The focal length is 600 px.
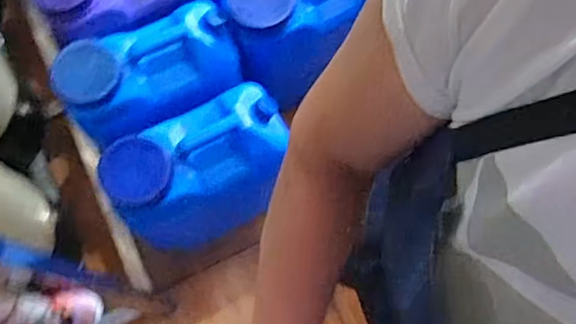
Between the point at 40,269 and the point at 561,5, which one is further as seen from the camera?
the point at 40,269

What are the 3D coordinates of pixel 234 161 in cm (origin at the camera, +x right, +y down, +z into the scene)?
(-9.5, -0.1, 106.2)

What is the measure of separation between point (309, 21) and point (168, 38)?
264 millimetres

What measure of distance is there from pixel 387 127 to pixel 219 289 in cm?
105.5

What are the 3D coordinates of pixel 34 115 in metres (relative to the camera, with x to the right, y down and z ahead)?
(-0.544, -0.101, 1.271)

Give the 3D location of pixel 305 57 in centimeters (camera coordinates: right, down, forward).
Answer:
(3.4, -20.1, 115.0)

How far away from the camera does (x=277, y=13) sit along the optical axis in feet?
3.595

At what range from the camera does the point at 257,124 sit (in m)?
1.028

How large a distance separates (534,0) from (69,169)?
1.287 metres

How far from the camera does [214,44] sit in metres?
1.094

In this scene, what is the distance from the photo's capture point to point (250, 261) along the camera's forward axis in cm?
137.8

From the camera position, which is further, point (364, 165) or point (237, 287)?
point (237, 287)

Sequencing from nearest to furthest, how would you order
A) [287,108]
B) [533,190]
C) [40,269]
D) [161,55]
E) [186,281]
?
[533,190] < [40,269] < [161,55] < [287,108] < [186,281]

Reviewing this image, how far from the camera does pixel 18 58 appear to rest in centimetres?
144.3

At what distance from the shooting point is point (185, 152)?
1018 millimetres

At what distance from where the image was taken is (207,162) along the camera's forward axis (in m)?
1.042

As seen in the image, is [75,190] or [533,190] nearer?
[533,190]

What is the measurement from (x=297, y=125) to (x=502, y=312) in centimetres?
17.9

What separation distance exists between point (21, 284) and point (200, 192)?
0.495 meters

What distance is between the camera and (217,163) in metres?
1.051

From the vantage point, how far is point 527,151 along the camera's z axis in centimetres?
23.3

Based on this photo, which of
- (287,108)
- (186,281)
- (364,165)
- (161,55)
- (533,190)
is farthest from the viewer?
(186,281)

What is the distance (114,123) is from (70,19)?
22.2 centimetres
